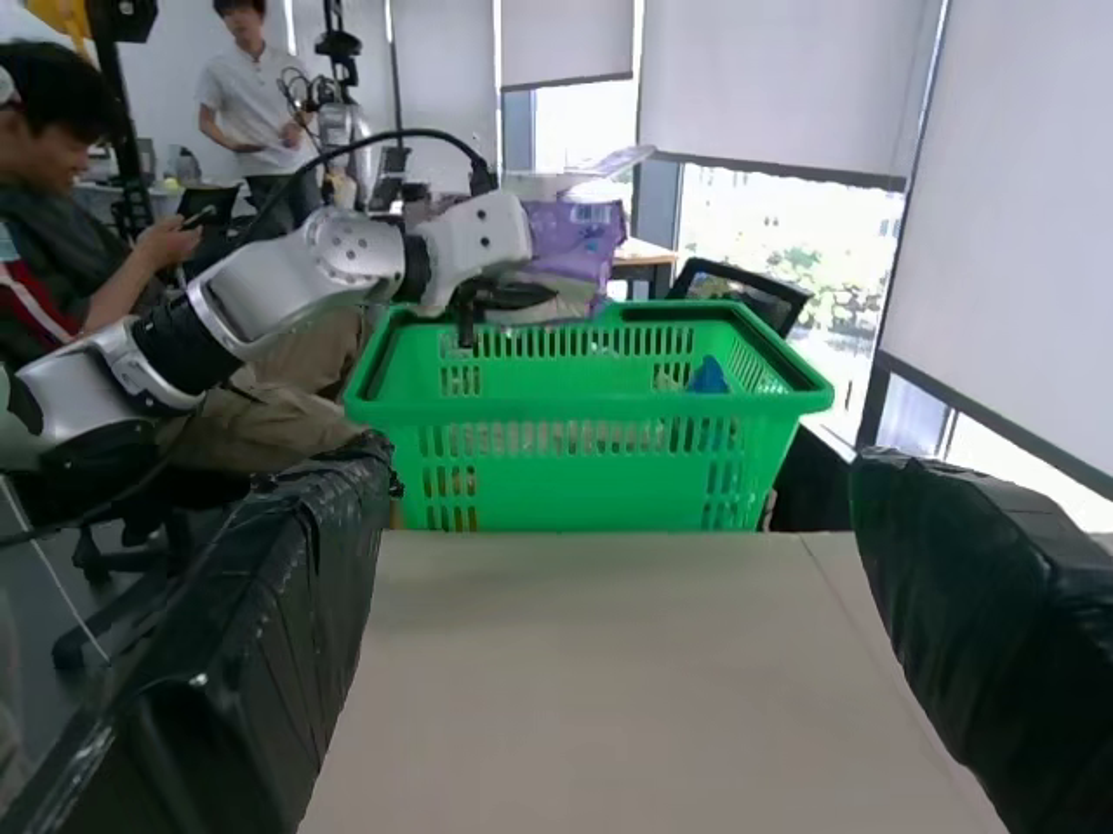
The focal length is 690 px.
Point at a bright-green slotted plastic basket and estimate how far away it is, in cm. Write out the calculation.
Pixel: (566, 426)
Edge pixels: (350, 416), (800, 416)
Apparent span = 800 − 350 = 450 px
True span ≈ 36.4 cm
Depth = focal length × true span ÷ apparent span = 690 × 36.4 ÷ 450 = 55.8 cm
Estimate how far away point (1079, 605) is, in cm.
6.1
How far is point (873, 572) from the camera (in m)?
0.093
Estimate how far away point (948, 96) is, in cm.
100.9
